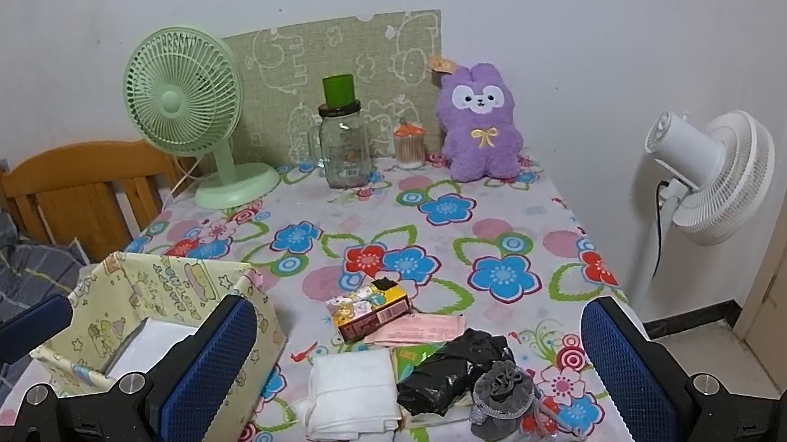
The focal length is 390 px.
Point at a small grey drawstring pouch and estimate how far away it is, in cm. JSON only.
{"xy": [501, 401], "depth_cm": 22.5}
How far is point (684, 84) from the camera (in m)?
0.721
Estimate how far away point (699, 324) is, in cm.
107.4
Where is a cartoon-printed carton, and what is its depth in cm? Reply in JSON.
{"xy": [367, 312], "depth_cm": 34.2}
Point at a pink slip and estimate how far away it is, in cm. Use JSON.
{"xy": [421, 329], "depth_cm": 34.7}
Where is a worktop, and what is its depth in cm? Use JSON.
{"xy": [485, 248], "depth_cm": 46.9}
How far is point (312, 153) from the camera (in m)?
0.787
